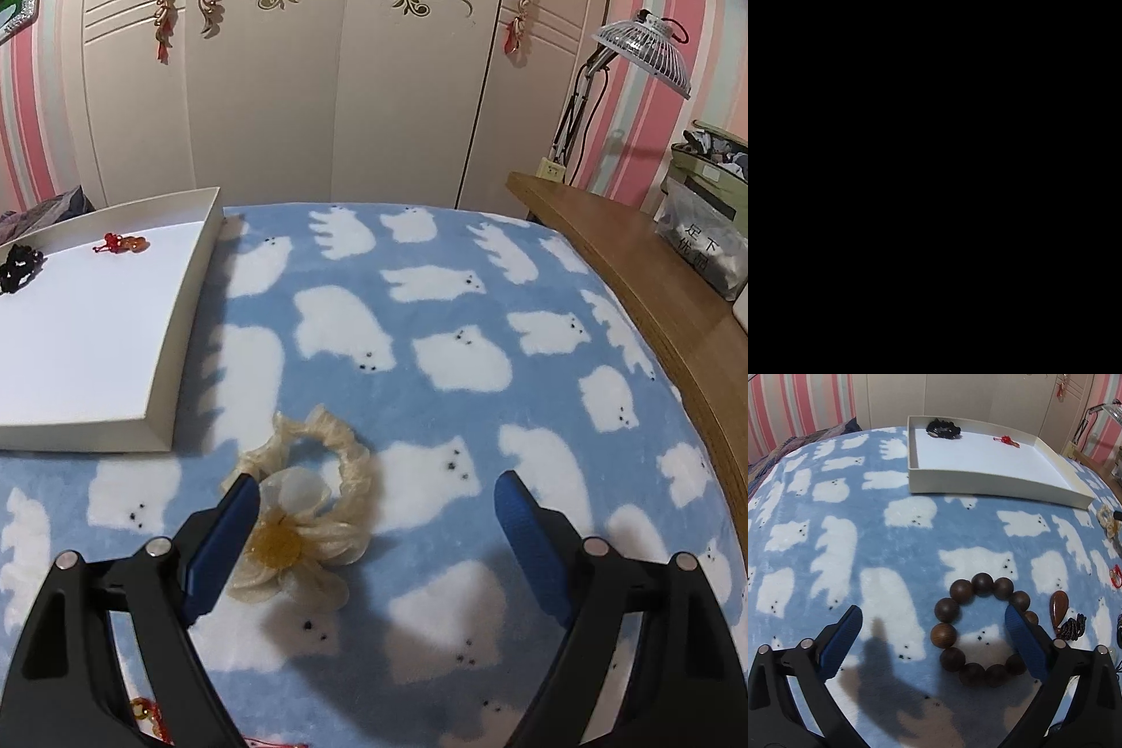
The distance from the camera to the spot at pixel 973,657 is twelve centimetres.
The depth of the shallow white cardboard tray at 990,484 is nineteen centimetres.
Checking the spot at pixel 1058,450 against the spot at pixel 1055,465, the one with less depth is the spot at pixel 1055,465.
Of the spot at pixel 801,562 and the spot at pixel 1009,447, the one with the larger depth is the spot at pixel 1009,447.
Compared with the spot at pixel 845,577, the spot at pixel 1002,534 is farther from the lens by four centimetres.
